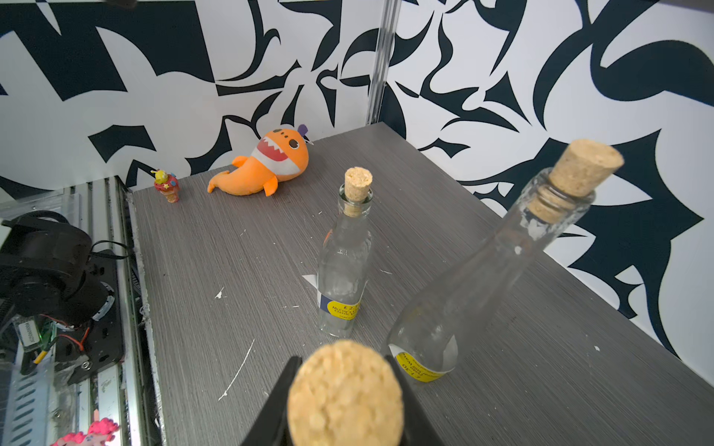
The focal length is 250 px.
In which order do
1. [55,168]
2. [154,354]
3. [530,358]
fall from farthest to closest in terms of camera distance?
[55,168] > [530,358] > [154,354]

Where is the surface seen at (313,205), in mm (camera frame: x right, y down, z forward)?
(-68, -40, 555)

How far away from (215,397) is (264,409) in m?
0.335

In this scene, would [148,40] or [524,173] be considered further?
[524,173]

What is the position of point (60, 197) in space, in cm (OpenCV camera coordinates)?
(-57.6, -5.2, 50.6)

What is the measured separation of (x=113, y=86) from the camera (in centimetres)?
47.0

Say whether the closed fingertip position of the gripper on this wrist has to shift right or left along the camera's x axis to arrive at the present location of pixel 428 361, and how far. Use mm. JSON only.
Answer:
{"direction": "right", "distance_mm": 81}

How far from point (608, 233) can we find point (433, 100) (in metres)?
0.451

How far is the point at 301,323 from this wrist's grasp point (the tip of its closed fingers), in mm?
317

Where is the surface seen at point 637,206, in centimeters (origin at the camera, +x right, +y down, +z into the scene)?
(48.3, -2.9, 40.9)

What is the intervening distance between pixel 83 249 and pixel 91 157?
32.0 cm

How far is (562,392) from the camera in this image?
14.08 inches

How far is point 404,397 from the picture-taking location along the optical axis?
0.071 meters

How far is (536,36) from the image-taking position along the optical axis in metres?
0.446

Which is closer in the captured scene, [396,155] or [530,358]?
[530,358]

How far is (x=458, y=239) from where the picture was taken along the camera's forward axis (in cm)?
52.5

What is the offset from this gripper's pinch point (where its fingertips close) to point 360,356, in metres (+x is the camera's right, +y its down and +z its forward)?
(0.004, -0.017, -0.026)

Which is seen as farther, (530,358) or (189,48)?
(189,48)

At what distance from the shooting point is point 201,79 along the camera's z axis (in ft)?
1.778

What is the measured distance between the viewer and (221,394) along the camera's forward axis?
326 millimetres

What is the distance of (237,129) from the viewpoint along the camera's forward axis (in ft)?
2.132

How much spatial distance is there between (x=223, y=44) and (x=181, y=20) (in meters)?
0.077

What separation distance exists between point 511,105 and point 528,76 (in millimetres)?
53

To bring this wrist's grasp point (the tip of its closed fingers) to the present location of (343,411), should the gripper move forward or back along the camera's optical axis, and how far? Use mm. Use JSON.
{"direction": "back", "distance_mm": 35}

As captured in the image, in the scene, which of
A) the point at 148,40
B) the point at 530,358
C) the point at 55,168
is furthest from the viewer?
the point at 55,168

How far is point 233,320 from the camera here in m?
0.387

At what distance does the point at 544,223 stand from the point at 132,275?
1.857 feet
